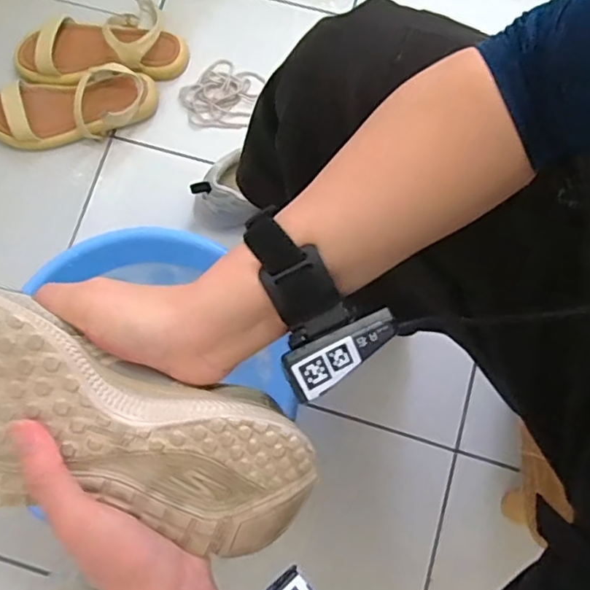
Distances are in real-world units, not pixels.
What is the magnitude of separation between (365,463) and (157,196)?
19.29 inches

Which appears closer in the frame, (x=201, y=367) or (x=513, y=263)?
(x=201, y=367)

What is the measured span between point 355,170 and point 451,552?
0.66 metres

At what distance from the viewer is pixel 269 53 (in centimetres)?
86.9

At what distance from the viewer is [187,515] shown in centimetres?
31.6

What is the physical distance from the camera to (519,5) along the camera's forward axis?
0.91 meters

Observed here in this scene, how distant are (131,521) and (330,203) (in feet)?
0.65

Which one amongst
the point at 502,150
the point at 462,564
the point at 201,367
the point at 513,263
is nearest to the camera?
the point at 502,150

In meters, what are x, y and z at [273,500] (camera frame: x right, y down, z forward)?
(-0.012, 0.117, 0.331)

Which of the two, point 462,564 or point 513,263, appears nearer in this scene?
point 513,263

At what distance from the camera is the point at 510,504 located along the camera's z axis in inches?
30.93

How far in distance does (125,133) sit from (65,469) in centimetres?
66.6

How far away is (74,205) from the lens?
3.184 feet

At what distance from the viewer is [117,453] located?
11.78 inches

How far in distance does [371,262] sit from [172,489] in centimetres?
16.5

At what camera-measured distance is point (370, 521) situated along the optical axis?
79.3 centimetres

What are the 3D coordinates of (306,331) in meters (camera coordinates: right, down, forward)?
(0.006, 0.021, 0.326)

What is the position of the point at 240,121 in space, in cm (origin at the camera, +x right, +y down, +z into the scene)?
(-8.5, -27.0, 85.8)

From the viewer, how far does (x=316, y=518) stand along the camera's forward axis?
2.546 ft

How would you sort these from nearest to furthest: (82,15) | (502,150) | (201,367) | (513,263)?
(502,150)
(201,367)
(513,263)
(82,15)

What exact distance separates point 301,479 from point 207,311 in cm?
11.3

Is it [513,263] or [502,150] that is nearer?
[502,150]

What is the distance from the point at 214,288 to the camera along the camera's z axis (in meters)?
0.31
